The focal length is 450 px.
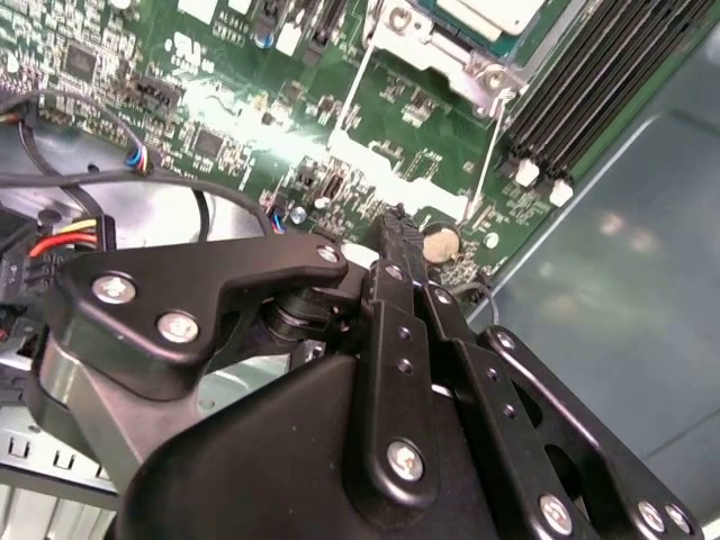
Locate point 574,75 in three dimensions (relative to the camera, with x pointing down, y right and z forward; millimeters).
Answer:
(-81, 92, 187)

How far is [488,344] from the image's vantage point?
11.8 centimetres

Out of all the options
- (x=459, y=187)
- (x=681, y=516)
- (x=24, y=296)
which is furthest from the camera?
(x=459, y=187)

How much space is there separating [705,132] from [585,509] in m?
0.151

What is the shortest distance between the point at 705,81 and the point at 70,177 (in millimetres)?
265

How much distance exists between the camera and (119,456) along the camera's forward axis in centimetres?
6.2

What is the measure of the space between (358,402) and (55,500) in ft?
0.833

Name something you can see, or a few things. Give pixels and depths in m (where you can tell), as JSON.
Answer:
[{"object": "cover plate", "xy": [433, 50], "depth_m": 0.176}, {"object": "chip", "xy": [496, 12]}, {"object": "round coin battery", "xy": [442, 243], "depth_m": 0.228}]

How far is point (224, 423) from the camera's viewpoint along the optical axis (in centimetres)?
6.3

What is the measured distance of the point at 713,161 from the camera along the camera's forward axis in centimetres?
15.8

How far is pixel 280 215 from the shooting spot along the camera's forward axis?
0.214 meters

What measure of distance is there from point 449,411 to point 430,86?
147mm

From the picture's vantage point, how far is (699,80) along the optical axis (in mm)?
177

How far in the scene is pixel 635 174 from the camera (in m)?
0.188

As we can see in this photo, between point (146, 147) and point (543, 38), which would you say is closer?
point (543, 38)

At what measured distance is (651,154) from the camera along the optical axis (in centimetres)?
18.4

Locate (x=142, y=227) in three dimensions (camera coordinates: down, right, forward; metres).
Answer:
(-0.022, -0.119, 0.243)

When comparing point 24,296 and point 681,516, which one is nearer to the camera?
point 681,516
